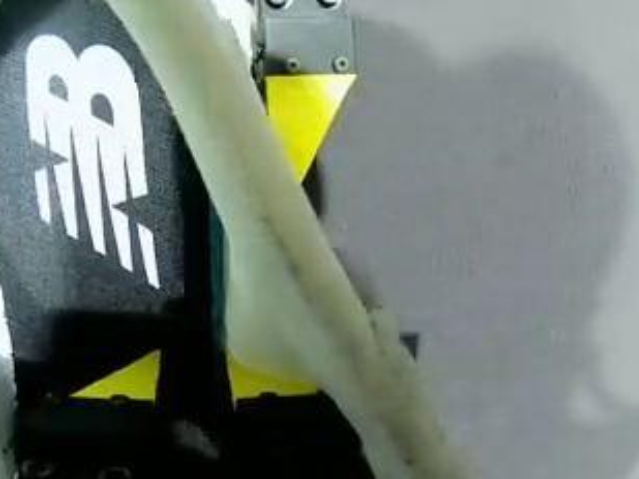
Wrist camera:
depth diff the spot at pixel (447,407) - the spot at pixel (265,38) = 2.5 in
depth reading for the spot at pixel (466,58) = 5.4 in
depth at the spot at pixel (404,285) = 5.6 in
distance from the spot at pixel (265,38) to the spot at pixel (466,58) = 3.3 in
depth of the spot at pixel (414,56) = 5.3 in
